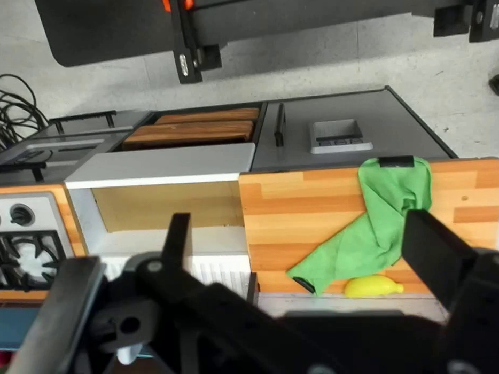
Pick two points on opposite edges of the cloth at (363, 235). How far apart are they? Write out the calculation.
Real span ≈ 27.2 cm
Opposite edges: (327, 287), (418, 157)
Apparent span = √((418 - 327)² + (287 - 157)²) = 159 px
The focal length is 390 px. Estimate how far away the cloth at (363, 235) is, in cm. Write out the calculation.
Distance from the camera = focal length × real span / apparent span = 390 × 27.2 / 159 = 66.7 cm
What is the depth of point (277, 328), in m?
0.083
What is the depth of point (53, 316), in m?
0.093
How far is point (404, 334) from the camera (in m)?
0.090
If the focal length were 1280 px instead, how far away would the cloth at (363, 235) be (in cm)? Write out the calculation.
Distance from the camera = focal length × real span / apparent span = 1280 × 27.2 / 159 = 219.0 cm
